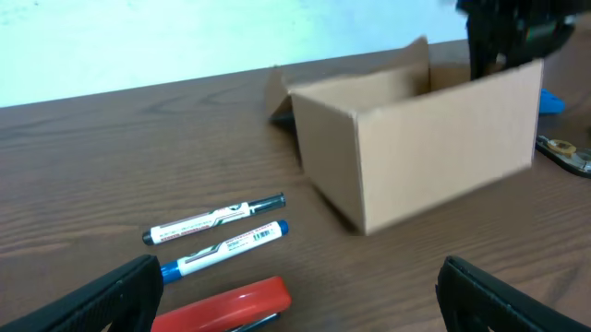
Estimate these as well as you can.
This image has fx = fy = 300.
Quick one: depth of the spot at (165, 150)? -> 15.6 inches
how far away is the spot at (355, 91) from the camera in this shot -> 13.4 inches
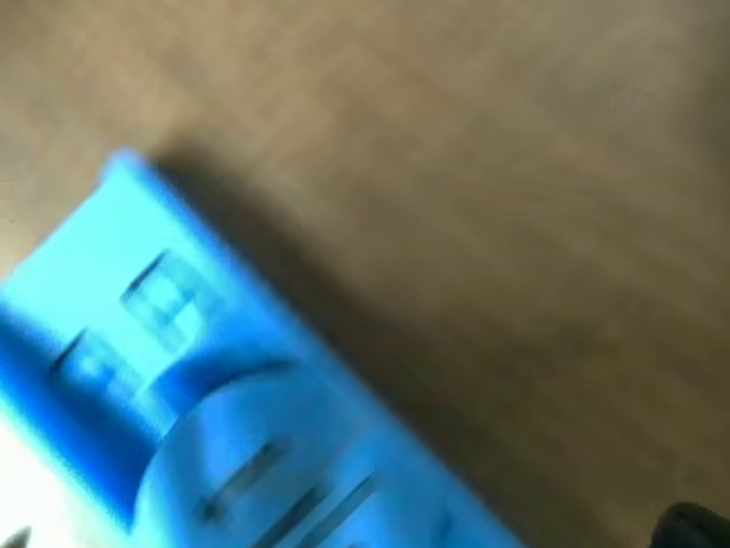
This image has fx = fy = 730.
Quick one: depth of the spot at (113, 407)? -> 5.3 inches
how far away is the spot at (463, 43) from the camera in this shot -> 6.4 inches
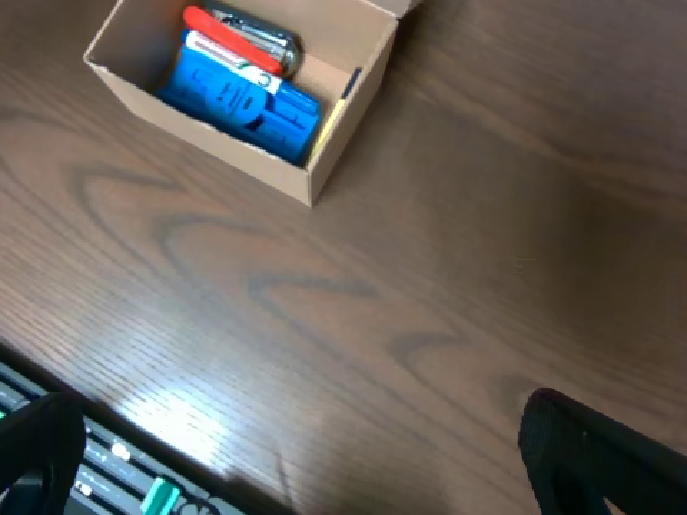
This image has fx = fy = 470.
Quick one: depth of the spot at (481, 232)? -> 16.7 inches
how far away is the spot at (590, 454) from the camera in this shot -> 3.0 inches
